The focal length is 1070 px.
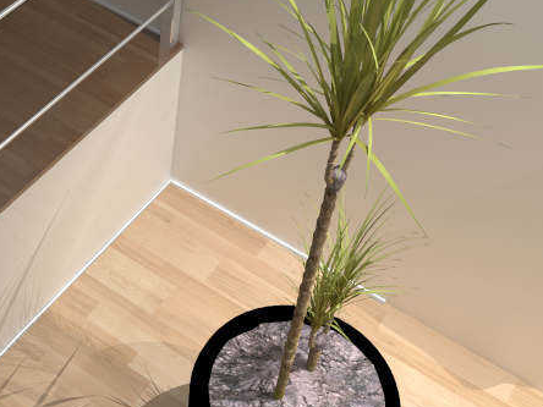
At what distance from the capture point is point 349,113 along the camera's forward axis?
1.40 m

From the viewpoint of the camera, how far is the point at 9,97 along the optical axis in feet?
7.14

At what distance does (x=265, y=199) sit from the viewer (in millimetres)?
2543

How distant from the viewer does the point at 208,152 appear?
8.35 feet

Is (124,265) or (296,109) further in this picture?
(124,265)

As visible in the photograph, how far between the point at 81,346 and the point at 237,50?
73 cm

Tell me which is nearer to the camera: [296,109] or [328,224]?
[328,224]

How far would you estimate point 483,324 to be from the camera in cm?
241

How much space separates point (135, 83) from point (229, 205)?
50 cm

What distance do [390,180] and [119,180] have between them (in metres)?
1.19

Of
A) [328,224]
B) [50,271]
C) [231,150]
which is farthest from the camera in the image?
[231,150]

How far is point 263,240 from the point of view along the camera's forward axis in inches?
103

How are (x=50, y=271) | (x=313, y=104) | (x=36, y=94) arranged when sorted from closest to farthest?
1. (x=313, y=104)
2. (x=36, y=94)
3. (x=50, y=271)

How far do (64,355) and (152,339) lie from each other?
196 millimetres

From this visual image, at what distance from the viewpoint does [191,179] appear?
2648mm

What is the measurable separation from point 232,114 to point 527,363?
0.83 m

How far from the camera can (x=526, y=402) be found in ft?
7.95

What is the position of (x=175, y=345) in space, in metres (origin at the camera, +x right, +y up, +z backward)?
(-0.21, -0.31, -2.38)

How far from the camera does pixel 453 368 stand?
2.45m

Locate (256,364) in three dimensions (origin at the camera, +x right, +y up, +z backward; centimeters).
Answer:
(-3, -29, -200)

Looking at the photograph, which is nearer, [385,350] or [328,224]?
[328,224]

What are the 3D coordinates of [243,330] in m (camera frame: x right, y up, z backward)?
(-0.05, -0.24, -2.04)

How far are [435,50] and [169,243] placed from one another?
4.48 feet
